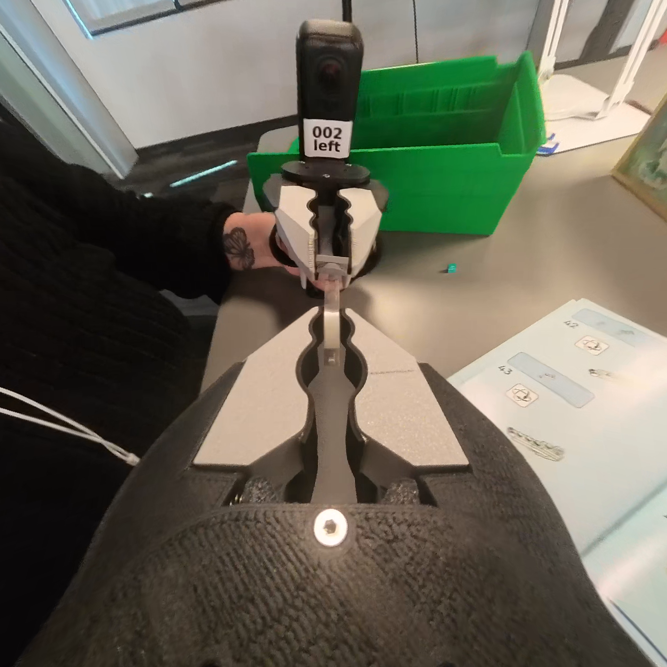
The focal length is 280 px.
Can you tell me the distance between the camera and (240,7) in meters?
1.89

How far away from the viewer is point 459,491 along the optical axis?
0.06 metres

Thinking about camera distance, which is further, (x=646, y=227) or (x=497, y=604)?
(x=646, y=227)

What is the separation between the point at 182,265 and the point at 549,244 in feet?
1.36

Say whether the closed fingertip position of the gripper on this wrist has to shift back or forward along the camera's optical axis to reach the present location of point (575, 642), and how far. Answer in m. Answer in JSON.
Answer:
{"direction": "back", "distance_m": 0.115}

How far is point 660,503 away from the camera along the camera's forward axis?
0.555 ft

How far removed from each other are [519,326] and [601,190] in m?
0.23

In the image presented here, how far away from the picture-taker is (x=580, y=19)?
182.9 centimetres

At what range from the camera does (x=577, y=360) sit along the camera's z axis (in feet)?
0.71

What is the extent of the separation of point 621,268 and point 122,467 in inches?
17.90

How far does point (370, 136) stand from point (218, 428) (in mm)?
501

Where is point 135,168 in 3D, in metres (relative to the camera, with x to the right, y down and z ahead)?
(-1.814, -1.509, 2.562)

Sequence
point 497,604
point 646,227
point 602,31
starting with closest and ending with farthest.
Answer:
point 497,604 < point 646,227 < point 602,31

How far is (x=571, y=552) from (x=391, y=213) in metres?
0.33

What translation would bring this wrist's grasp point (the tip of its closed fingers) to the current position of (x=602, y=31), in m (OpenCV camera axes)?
(1.024, -1.133, 0.910)

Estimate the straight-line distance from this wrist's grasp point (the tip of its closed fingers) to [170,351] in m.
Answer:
0.18

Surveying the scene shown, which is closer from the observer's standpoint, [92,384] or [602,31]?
[92,384]

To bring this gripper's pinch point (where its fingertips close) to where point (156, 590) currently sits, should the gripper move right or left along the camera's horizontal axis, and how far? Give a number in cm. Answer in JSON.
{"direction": "left", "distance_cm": 2.7}

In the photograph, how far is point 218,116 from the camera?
2.40 metres

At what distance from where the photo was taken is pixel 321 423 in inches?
9.37

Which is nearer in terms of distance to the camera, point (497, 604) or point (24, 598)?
point (497, 604)

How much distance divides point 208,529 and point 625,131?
0.61 m

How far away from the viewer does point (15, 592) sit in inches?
5.67

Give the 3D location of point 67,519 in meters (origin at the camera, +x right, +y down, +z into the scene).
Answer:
(-0.156, 0.110, 0.165)

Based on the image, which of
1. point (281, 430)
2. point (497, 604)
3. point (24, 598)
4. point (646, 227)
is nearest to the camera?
point (497, 604)

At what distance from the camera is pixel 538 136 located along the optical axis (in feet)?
0.76

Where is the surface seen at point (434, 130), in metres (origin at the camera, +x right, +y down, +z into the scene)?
(0.147, -0.297, 0.409)
